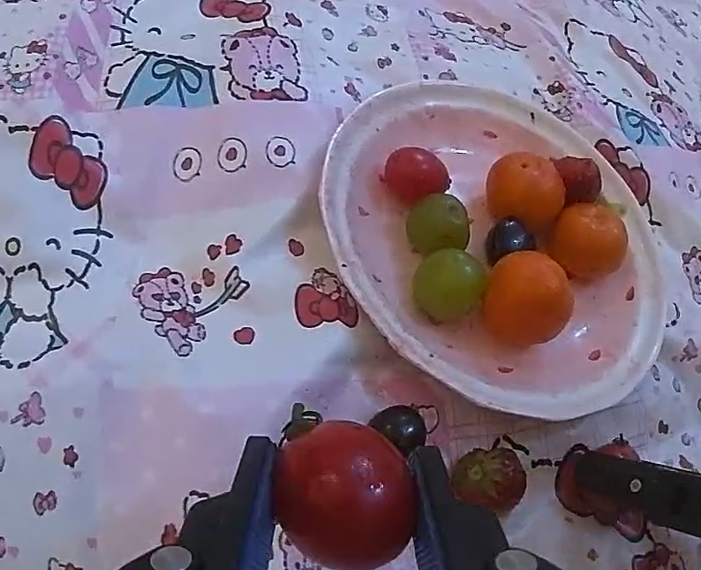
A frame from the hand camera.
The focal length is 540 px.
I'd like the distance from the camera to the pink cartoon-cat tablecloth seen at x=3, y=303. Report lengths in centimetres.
19.5 centimetres.

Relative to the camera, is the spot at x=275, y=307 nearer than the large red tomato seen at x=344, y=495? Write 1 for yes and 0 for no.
0

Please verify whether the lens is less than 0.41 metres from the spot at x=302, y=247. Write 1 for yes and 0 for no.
1

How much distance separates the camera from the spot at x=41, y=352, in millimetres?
182 millimetres.

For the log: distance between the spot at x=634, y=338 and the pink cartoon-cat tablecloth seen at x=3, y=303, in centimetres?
30.1 centimetres.

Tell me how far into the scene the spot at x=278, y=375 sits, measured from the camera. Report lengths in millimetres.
203 millimetres.

